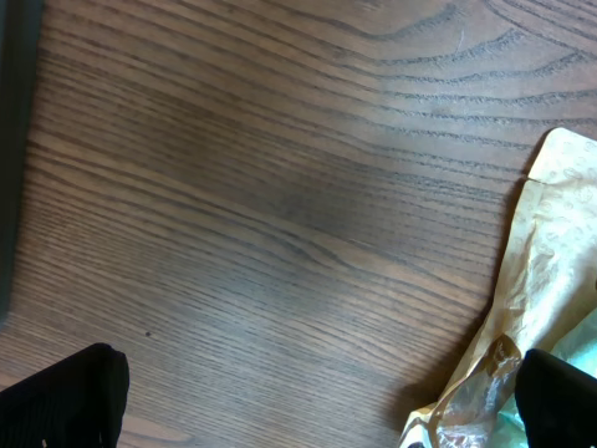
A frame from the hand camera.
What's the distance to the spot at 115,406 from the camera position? 98 mm.
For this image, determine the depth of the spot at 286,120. 199 mm.
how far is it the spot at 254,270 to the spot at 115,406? 129 mm.
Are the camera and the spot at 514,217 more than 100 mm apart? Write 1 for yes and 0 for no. 1
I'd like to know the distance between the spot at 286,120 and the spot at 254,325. 117 mm.
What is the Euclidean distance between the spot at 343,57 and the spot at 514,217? 114 mm.
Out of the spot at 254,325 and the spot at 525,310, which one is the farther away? The spot at 254,325.
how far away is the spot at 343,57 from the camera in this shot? 187 mm.
